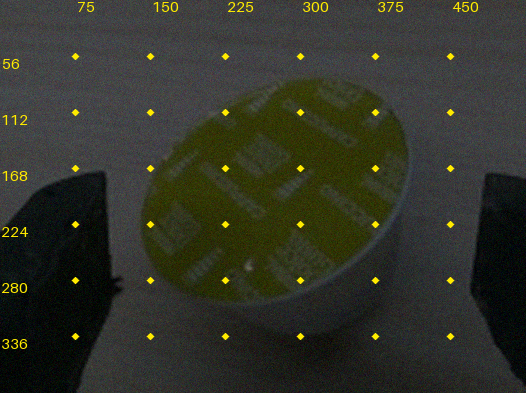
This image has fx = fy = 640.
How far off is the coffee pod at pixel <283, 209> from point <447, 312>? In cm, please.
About 6.0 centimeters.
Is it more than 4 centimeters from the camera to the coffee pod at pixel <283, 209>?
Yes.
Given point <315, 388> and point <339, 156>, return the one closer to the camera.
Point <339, 156>.
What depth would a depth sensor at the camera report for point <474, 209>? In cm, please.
About 14.9 centimeters.
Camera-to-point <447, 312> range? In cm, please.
About 14.0 centimeters.
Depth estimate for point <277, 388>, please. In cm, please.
About 13.6 centimeters.
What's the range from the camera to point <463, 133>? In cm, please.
About 15.6 centimeters.
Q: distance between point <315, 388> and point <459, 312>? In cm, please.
About 3.5 centimeters.
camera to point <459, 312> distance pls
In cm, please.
About 14.0 centimeters.
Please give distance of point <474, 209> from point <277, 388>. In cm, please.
About 6.0 centimeters.
